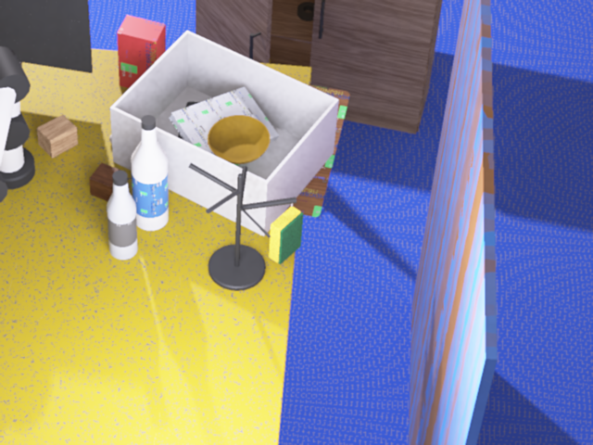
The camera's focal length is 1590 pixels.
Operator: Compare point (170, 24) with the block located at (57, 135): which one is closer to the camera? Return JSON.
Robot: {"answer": "block located at (57, 135)"}
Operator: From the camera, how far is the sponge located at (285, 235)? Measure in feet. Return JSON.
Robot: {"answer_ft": 10.7}
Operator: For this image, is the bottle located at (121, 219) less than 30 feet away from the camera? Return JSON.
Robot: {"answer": true}
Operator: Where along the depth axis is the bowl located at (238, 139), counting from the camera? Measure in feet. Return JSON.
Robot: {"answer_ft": 11.5}
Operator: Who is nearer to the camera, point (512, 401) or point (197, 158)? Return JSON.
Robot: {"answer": "point (197, 158)"}
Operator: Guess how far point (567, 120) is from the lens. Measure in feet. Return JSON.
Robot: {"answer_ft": 16.4}
